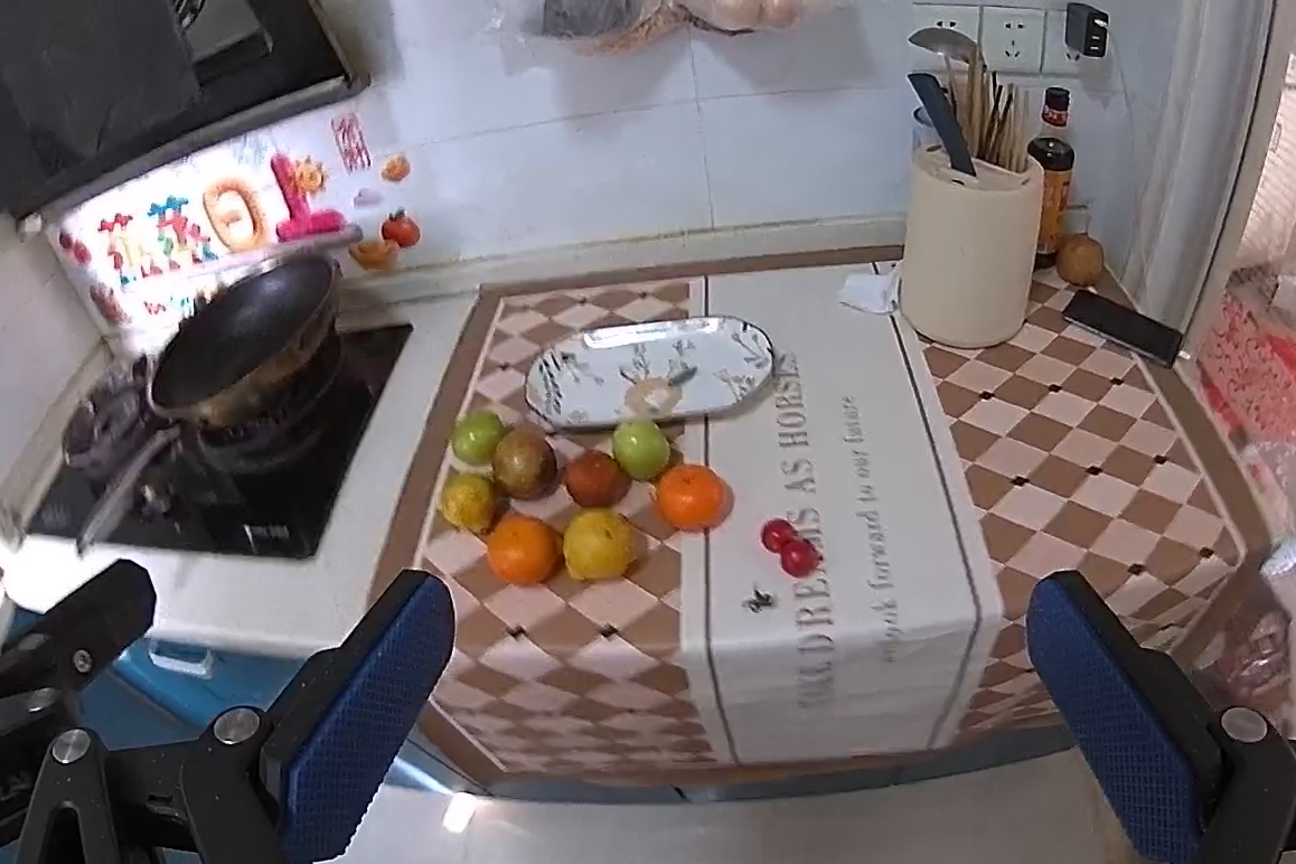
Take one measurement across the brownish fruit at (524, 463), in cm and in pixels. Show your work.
Real size: about 6.7 cm
Edges: (524, 429), (524, 498)
Size in pixels = 498 - 429 = 69 px
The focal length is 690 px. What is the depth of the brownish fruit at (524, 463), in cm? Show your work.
Distance from the camera = focal length * real size / size in pixels = 690 * 6.7 / 69 = 67.0 cm
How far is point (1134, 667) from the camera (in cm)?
8.0
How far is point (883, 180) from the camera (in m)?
0.879
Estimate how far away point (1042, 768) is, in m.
1.059
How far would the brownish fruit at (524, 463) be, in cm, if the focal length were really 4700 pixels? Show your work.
Distance from the camera = focal length * real size / size in pixels = 4700 * 6.7 / 69 = 456.4 cm
